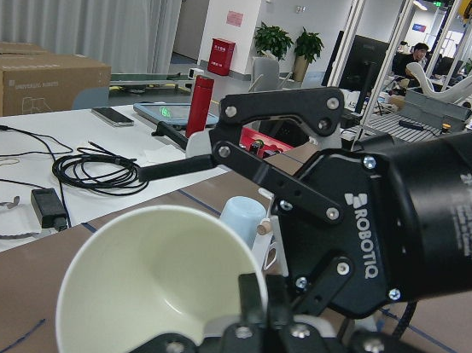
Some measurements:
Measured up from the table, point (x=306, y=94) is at 391 millimeters.
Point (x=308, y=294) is 312 millimeters above the table.
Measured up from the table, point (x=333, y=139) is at 374 millimeters.
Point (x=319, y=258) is 325 millimeters above the table.
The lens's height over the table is 428 millimeters.
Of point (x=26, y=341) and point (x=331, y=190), point (x=331, y=190) is higher.
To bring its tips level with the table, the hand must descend 318 millimeters.
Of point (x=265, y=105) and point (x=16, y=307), point (x=265, y=105) is higher.
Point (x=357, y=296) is 314 millimeters above the table.
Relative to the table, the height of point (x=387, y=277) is 326 millimeters.
